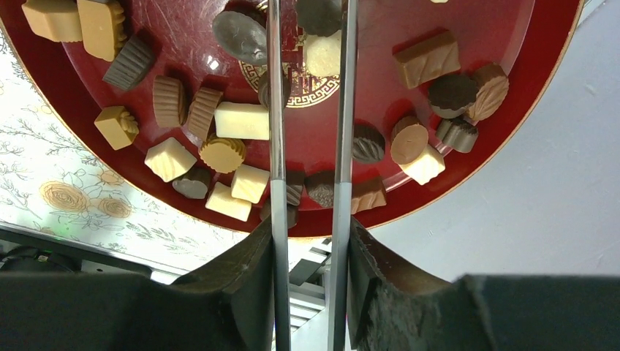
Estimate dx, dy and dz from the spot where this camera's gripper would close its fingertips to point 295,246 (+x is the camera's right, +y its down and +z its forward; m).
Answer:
(-0.018, 0.054, 0.189)

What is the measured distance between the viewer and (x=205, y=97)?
19.5 centimetres

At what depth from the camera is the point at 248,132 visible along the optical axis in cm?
21.3

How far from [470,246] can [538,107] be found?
0.117 metres

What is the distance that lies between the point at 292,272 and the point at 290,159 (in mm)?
194

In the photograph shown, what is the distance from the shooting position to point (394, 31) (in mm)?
186

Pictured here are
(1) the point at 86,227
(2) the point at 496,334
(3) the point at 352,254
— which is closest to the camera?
(2) the point at 496,334

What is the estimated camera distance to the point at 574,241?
18.7 centimetres

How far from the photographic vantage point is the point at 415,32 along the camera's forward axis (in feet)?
0.611

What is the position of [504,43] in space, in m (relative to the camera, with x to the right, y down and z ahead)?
(0.116, -0.082, 0.189)

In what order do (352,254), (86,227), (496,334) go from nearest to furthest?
(496,334), (352,254), (86,227)

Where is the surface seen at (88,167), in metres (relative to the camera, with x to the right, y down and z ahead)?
(-0.184, -0.009, 0.257)

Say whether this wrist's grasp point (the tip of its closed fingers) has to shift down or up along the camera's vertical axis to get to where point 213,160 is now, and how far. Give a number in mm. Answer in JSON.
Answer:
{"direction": "up", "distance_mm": 32}

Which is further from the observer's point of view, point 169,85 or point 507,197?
point 507,197

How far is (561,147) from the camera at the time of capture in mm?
212

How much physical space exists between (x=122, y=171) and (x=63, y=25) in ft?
0.321

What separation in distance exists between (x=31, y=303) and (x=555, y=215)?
25.1cm

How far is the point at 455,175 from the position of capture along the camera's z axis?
23.8cm

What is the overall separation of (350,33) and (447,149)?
0.538 ft

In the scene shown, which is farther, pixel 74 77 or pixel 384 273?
pixel 74 77

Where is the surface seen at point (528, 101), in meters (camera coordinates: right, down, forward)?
(0.134, -0.048, 0.194)

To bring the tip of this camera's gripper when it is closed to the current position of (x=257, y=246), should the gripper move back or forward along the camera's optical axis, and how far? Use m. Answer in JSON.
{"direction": "back", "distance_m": 0.051}

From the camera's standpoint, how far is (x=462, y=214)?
271mm

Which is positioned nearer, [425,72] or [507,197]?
[425,72]

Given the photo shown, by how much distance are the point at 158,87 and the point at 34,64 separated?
66mm

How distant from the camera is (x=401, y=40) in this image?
19.0 cm

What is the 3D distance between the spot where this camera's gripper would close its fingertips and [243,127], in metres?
0.092
